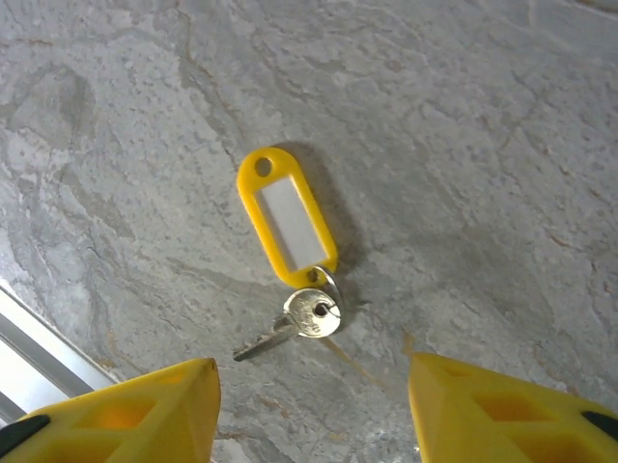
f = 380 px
[request] Give the pixel coordinates of the keys.
[reply] (291,232)
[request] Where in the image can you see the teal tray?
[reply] no teal tray in this image
